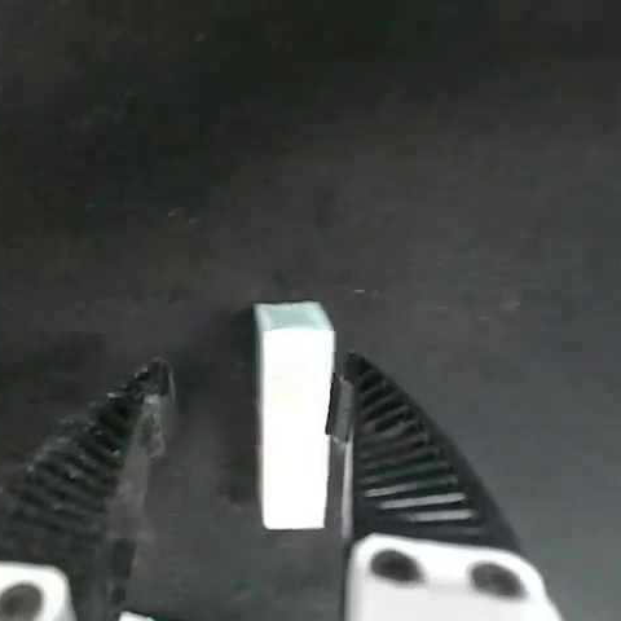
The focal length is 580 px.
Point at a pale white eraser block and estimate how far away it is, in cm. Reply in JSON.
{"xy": [294, 414], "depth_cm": 14.5}
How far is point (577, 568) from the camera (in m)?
0.202
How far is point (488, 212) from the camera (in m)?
0.147
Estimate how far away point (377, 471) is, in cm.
9.7
